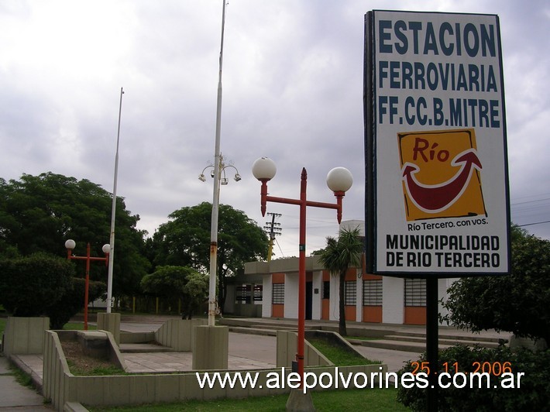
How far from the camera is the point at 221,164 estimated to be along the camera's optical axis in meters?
15.2

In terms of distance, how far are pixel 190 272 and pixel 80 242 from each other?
868 inches

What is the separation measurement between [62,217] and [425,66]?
4080 centimetres

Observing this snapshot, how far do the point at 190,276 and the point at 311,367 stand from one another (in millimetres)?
11815

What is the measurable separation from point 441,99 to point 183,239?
52788 millimetres

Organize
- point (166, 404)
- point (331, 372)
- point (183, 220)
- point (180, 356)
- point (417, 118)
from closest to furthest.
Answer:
1. point (417, 118)
2. point (166, 404)
3. point (331, 372)
4. point (180, 356)
5. point (183, 220)

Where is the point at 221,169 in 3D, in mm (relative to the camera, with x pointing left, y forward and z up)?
(1339, 14961, 896)

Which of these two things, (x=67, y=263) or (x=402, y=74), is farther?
(x=67, y=263)

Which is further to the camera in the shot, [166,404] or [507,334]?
[507,334]

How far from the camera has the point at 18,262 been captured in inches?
712

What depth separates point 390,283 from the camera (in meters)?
36.3

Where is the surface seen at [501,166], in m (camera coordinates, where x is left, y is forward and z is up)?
(-1.95, 5.19, 0.34)

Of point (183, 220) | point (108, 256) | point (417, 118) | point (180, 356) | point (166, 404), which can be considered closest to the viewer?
point (417, 118)

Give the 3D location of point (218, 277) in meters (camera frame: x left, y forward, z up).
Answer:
(5.45, 58.44, -6.96)

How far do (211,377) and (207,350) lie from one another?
306 centimetres

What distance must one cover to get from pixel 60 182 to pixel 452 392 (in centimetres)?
4355

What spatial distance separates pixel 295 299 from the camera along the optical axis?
45781 mm

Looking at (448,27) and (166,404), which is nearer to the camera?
(448,27)

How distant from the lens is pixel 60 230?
42.9m

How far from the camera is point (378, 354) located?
21.2m

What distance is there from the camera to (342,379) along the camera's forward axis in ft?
38.3

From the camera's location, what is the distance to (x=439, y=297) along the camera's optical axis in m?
32.3

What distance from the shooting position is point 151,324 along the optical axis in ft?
137
